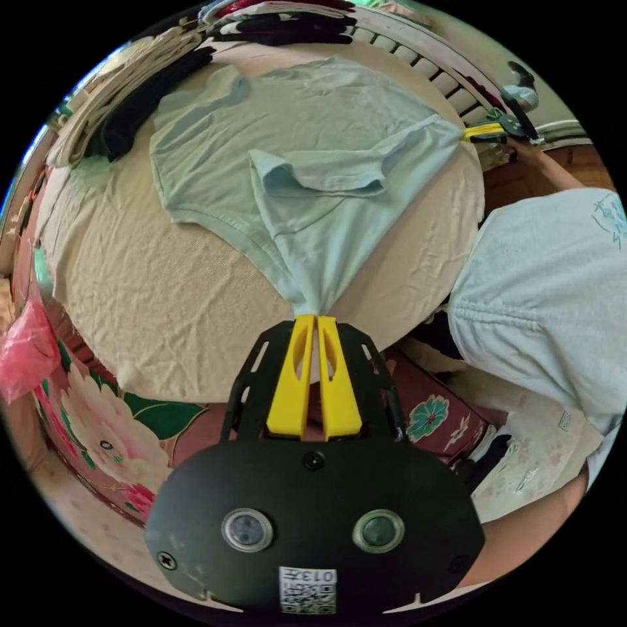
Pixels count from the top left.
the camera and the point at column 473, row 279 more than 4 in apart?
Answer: Yes.
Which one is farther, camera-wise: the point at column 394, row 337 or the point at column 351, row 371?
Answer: The point at column 394, row 337.
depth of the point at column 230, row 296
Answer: 7.6 in.
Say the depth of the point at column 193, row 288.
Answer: 7.1 in.
